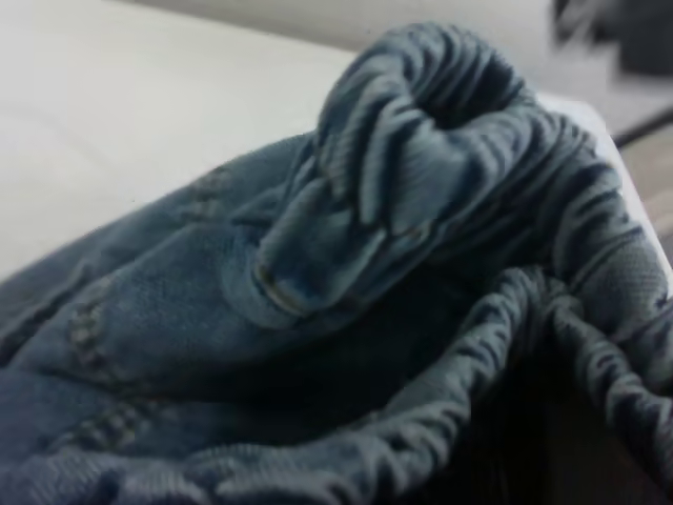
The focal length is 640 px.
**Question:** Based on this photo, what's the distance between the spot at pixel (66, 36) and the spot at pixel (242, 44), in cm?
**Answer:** 12.6 cm or so.

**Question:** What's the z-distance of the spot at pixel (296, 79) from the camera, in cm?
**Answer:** About 48.1 cm.

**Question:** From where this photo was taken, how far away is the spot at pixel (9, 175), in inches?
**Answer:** Roughly 12.6 in from the viewpoint.

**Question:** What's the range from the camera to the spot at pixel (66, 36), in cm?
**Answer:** The depth is 37.6 cm.

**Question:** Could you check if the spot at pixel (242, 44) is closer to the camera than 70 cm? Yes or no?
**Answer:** yes

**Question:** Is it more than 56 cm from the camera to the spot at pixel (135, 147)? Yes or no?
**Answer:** no

